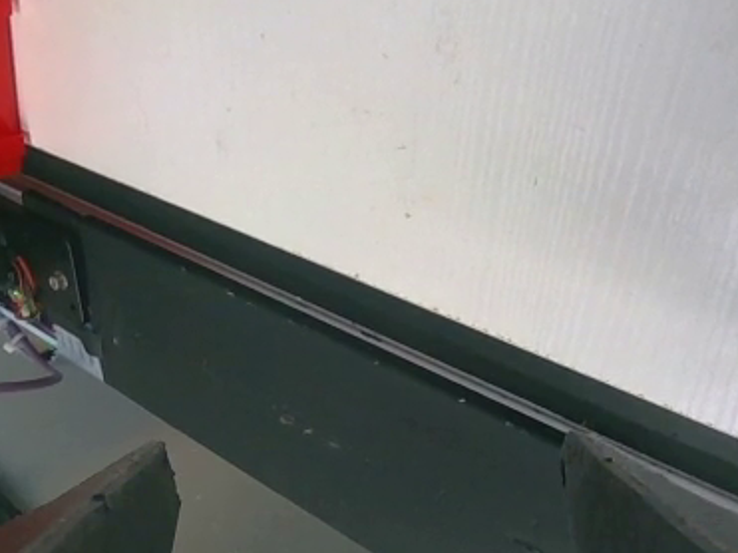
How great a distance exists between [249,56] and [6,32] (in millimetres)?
206

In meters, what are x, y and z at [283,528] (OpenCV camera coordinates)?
(-0.055, 0.161, 0.483)

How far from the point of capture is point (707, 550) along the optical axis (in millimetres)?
86

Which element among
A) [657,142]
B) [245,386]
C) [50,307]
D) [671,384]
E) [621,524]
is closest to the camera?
[621,524]

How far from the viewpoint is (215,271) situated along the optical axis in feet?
1.45

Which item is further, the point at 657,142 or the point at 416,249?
the point at 416,249

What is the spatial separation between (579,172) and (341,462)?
8.49 inches

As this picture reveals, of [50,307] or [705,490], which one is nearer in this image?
[705,490]

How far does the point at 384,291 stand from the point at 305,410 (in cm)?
10.0

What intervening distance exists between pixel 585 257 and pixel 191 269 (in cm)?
24.1

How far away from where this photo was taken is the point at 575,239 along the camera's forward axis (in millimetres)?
291

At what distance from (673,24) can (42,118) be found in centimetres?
38.6

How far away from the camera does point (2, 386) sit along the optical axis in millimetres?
663

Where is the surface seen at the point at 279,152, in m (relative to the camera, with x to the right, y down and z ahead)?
(-0.042, -0.057, 0.373)

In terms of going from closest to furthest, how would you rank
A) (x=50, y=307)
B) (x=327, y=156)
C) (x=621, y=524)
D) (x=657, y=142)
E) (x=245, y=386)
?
1. (x=621, y=524)
2. (x=657, y=142)
3. (x=327, y=156)
4. (x=245, y=386)
5. (x=50, y=307)

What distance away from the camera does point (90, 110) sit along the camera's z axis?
1.499ft

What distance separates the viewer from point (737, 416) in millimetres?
273

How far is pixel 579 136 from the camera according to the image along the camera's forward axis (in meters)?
0.28

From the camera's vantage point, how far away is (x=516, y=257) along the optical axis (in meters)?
0.31

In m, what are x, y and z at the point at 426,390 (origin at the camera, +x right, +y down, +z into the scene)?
(0.027, 0.054, 0.362)

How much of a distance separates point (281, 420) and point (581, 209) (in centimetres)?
22.7

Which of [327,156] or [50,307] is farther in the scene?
[50,307]

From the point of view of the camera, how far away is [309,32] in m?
0.34
